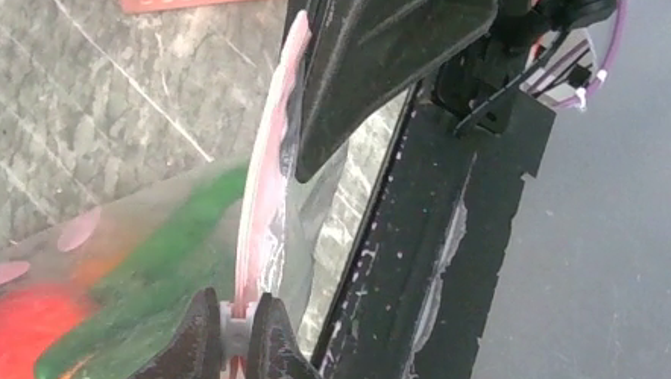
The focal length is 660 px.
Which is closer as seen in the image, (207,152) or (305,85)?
(305,85)

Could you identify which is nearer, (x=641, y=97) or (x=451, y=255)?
(x=451, y=255)

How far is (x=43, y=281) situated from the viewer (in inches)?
15.62

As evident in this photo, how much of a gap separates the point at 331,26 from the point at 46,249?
12.49 inches

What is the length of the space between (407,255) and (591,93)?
0.243 m

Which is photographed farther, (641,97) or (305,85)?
(641,97)

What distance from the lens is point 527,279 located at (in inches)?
21.40

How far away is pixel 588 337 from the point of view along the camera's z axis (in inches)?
21.91

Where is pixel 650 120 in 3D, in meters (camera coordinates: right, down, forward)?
(0.288, -0.062, 0.635)

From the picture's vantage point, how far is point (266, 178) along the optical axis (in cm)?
15.7

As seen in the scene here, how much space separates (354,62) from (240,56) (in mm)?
338

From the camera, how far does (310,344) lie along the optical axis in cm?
46.2

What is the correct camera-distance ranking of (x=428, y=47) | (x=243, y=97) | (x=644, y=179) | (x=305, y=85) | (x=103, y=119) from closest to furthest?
(x=305, y=85) < (x=428, y=47) < (x=103, y=119) < (x=243, y=97) < (x=644, y=179)

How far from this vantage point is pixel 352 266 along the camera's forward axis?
0.492 meters

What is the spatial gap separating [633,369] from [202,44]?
44.4 centimetres

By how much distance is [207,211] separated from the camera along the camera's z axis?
0.450 m

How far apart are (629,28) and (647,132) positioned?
0.101 m

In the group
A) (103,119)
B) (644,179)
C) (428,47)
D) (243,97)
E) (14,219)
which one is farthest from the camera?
(644,179)

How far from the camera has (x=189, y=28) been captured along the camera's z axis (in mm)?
478

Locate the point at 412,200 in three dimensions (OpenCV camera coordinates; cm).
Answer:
(5.8, 1.0, 51.7)

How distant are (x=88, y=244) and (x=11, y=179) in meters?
0.065

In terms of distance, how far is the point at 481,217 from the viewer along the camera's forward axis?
1.765 ft

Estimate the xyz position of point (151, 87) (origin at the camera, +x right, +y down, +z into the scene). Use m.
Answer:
(-0.131, -0.072, 0.457)
